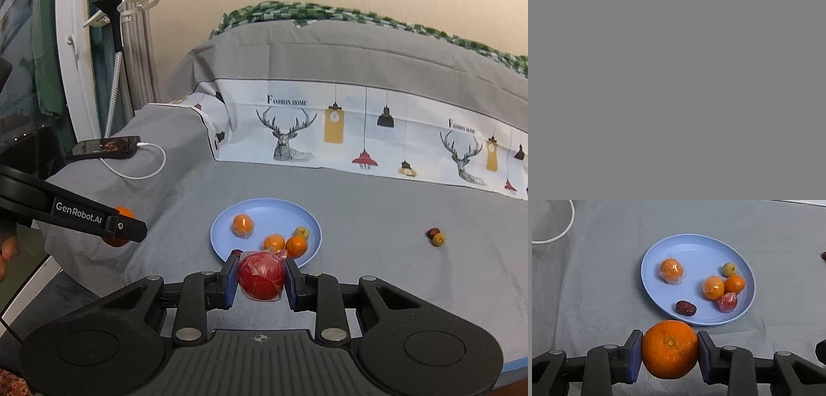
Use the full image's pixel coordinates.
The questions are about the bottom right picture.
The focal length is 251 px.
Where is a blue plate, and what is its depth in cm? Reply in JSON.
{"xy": [705, 243], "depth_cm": 47.7}
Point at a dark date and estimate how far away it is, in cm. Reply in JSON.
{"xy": [686, 308], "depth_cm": 37.6}
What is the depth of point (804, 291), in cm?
44.9
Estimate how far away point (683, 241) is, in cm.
47.3
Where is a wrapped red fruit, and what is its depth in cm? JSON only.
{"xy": [727, 302], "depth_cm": 38.3}
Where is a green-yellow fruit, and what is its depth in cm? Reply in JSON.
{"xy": [729, 269], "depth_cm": 43.7}
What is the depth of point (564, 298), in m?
0.374
